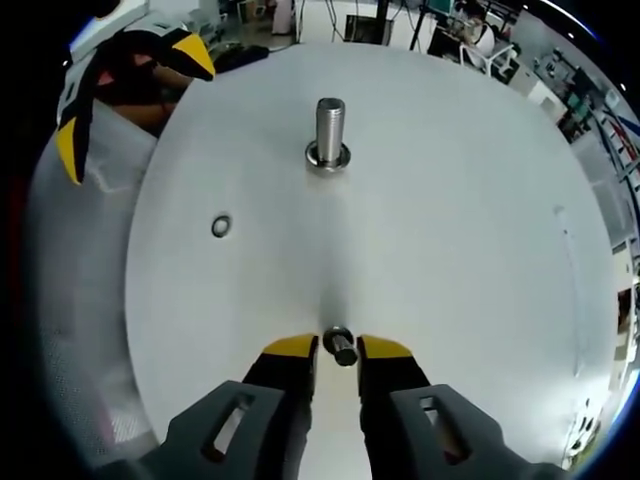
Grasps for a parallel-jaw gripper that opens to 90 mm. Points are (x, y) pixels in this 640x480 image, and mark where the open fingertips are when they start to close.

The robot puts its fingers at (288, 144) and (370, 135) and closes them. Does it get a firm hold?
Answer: Yes

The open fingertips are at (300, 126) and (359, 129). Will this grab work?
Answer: Yes

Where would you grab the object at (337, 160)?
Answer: [[303, 134], [356, 139]]

